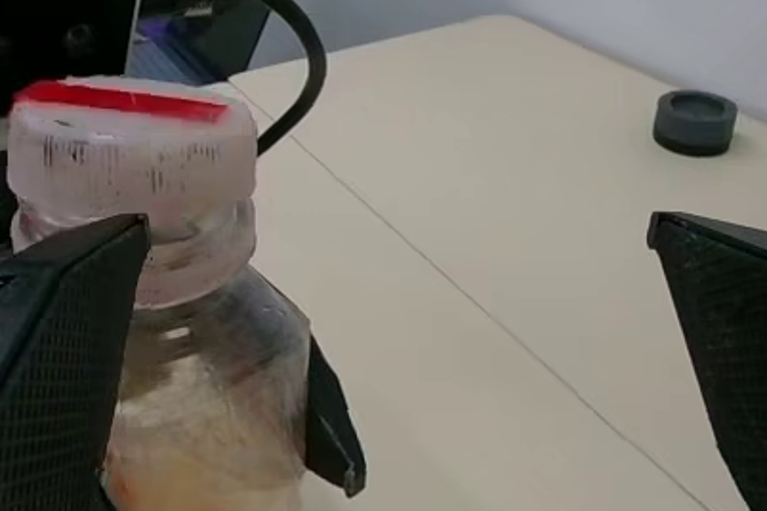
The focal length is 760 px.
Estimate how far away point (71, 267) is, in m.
0.077
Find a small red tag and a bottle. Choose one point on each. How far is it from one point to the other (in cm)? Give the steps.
Small red tag: pixel (48, 90), depth ≈ 12.6 cm
Bottle: pixel (205, 462), depth ≈ 12.9 cm
Offset across the image ≈ 6.9 cm
Depth offset = 12.9 - 12.6 = 0.3 cm
Total distance = √(offset across the image² + depth offset²) = √(6.9² + 0.3²) = 6.9 cm
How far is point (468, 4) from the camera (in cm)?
96.5
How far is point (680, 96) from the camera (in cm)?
63.7
